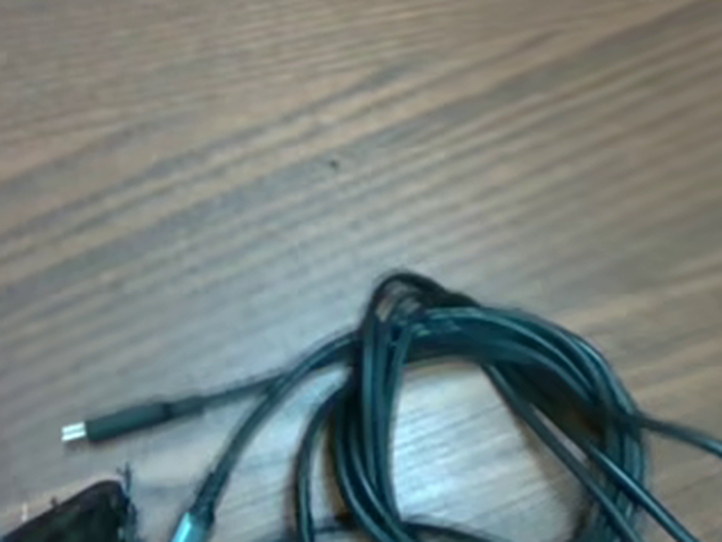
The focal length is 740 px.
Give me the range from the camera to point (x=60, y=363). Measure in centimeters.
Approximately 24.8 centimeters

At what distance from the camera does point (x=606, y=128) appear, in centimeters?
Approximately 30.4 centimeters

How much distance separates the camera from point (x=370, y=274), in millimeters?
Approximately 269 millimeters

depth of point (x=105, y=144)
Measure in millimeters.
Approximately 279 millimeters

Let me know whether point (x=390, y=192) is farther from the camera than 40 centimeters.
No

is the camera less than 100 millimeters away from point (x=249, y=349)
No

